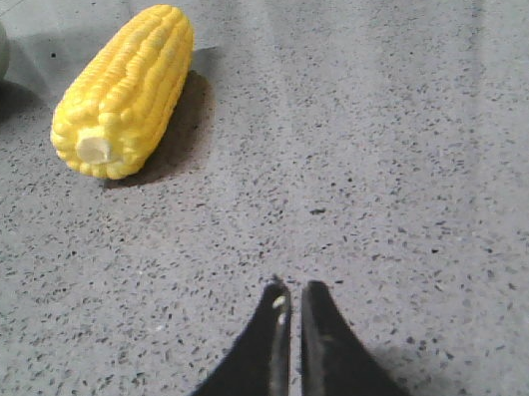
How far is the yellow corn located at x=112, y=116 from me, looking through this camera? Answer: 21.7 cm.
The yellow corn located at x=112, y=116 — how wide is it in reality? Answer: 4.7 cm.
